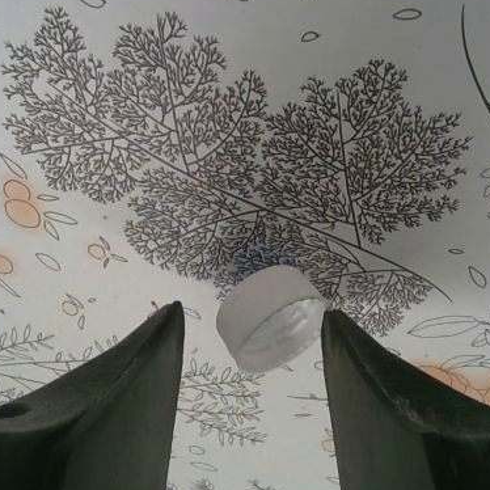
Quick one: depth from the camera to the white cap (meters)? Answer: The range from the camera to the white cap is 0.137 meters.
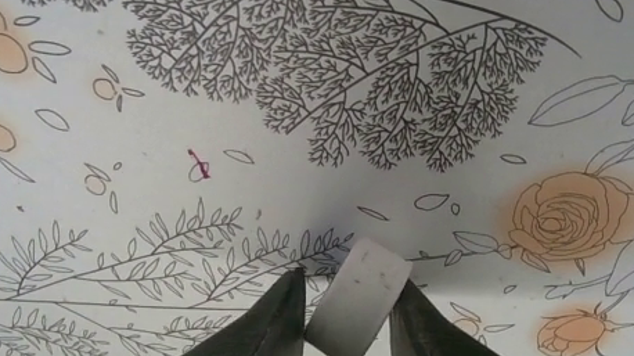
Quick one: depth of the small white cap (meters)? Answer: The range from the camera to the small white cap is 0.130 meters.
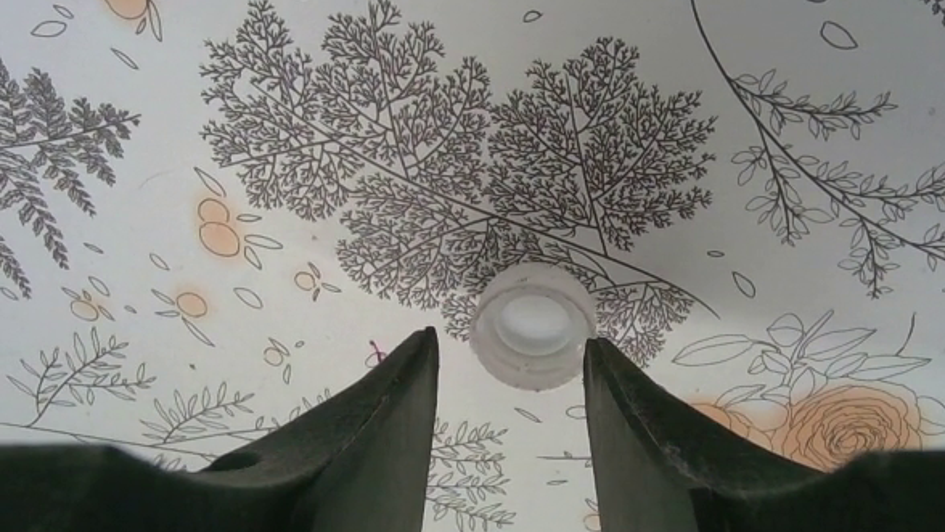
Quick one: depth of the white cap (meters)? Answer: The range from the camera to the white cap is 0.164 meters.
